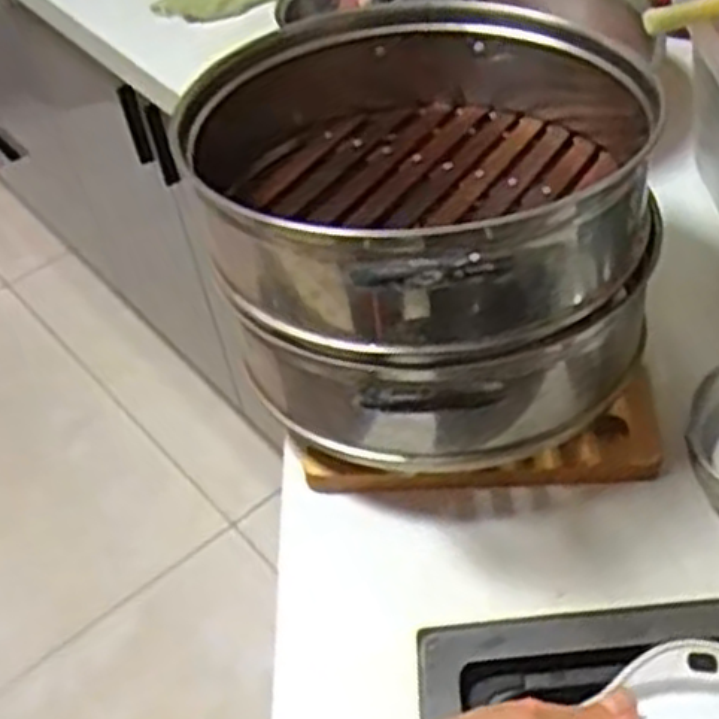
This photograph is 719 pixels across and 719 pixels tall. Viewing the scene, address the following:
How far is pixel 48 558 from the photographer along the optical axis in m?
1.750

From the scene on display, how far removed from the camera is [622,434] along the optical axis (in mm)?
763

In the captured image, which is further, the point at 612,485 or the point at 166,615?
the point at 166,615

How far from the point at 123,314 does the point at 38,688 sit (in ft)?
2.704

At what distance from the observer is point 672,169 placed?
37.58 inches

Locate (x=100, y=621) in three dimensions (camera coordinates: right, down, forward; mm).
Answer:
(-368, 377, 1621)

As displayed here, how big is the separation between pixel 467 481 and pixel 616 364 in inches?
5.25

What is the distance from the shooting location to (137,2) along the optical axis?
1323 mm

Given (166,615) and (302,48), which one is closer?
(302,48)

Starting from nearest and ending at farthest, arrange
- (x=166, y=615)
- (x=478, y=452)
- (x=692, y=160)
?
1. (x=478, y=452)
2. (x=692, y=160)
3. (x=166, y=615)

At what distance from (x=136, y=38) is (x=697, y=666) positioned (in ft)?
3.476

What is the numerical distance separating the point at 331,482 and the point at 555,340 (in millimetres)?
203

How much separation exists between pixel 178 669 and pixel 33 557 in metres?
0.334

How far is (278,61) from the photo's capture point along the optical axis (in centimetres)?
80.4

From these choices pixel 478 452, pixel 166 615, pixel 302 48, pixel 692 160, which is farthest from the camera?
pixel 166 615

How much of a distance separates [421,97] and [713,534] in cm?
41.0

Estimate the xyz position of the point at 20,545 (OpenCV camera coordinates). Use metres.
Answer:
(-0.532, 0.294, 1.797)

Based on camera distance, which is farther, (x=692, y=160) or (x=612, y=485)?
(x=692, y=160)

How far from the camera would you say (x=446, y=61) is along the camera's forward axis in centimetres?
84.3

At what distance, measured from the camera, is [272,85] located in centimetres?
82.4

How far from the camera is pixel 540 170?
78.1 cm

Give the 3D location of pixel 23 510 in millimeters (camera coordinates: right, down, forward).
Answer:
(-542, 246, 1845)

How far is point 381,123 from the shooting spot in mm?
855
